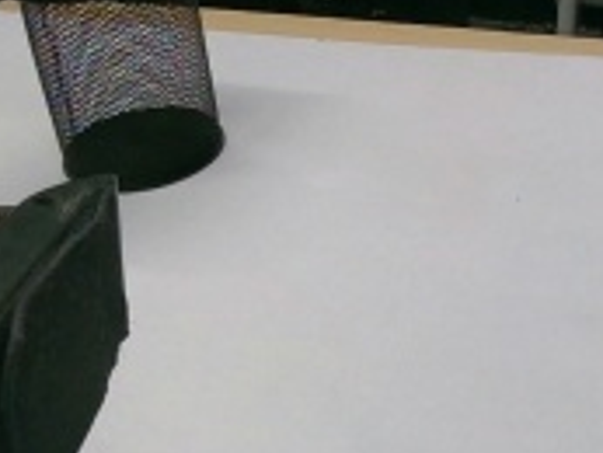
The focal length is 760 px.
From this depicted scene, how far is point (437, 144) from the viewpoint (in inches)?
14.52

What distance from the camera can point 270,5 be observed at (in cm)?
177.7

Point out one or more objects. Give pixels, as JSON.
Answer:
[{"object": "mesh cup", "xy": [113, 67]}]

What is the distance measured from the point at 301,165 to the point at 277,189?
0.02 m

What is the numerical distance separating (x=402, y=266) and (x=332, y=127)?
0.13 m

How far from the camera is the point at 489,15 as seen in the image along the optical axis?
212.6cm

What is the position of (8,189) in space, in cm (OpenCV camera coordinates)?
(-14.4, -1.8, 37.7)

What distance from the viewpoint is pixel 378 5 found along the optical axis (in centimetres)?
213.3

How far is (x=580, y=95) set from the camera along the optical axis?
15.55 inches

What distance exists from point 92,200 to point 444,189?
26.0 cm

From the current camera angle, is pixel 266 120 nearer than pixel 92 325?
No

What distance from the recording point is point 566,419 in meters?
0.22

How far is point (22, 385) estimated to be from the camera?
70 mm

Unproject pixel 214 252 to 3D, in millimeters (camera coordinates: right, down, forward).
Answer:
(-35, 10, 313)

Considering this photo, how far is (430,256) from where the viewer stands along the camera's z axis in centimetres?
29.6

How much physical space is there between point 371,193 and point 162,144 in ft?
0.33

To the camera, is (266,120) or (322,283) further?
(266,120)

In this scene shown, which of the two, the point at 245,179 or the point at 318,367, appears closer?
the point at 318,367
